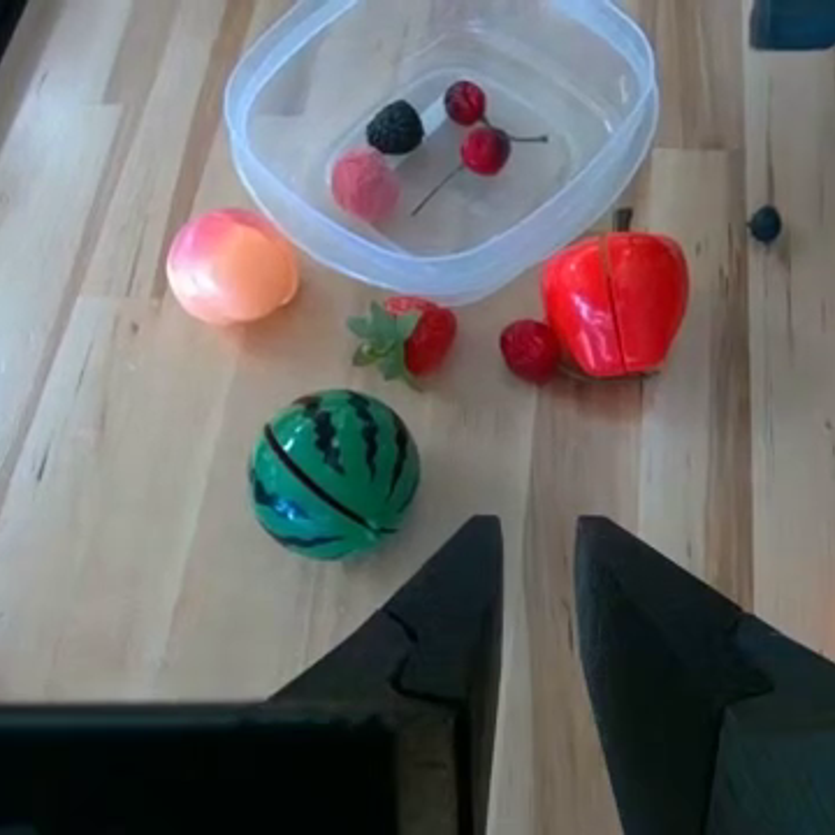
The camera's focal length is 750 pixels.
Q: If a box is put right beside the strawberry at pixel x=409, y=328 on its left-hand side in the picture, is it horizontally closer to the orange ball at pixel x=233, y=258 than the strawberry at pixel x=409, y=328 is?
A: Yes.
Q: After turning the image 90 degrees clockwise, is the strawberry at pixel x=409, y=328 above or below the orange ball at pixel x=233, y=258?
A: Below.
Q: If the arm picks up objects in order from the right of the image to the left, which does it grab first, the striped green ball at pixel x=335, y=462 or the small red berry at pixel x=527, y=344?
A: The small red berry.
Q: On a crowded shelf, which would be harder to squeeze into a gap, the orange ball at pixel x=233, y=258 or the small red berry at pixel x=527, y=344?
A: The orange ball.
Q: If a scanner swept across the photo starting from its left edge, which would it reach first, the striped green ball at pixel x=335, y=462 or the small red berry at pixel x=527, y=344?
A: The striped green ball.
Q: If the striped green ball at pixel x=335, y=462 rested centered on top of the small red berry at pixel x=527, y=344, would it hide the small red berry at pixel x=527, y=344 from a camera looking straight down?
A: Yes.
